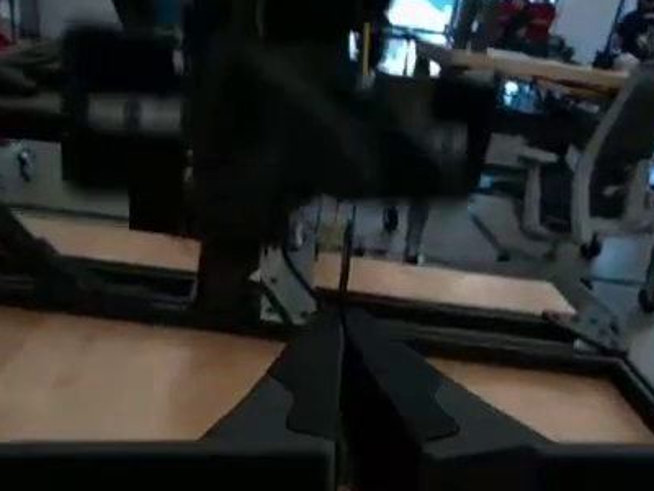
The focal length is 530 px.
Let me know the depth of the spot at pixel (270, 323). -> Depth: 18.8 inches.
Guess how far the spot at pixel (424, 82) is from the lens. -> The camera is 9.5 inches from the spot at pixel (424, 82).
how far away is the spot at pixel (594, 77) from the camera in this shot -> Close to 78.8 inches.
